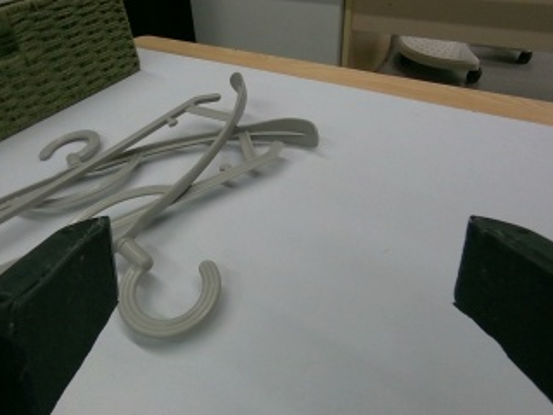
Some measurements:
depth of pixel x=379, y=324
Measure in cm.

Approximately 22.1 centimetres.

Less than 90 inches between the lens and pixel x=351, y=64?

Yes.

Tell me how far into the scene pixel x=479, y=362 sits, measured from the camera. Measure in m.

Approximately 0.202 metres.

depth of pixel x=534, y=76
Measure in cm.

Approximately 169.1 centimetres.

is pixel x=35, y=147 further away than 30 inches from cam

No.

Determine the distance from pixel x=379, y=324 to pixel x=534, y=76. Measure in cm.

Approximately 191.8 centimetres.

